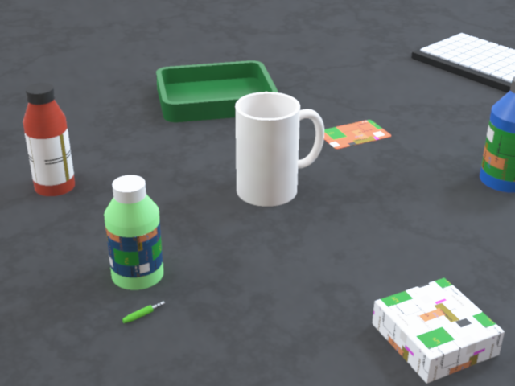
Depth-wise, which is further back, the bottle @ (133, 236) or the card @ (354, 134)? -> the card
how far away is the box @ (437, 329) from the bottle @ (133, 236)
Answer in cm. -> ~28.6 cm
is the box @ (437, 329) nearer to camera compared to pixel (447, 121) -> yes
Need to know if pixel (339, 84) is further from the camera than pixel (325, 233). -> yes
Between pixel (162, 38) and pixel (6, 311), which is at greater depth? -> pixel (162, 38)
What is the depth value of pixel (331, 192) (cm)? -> ~90.9 cm
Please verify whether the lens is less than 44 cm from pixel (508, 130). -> no
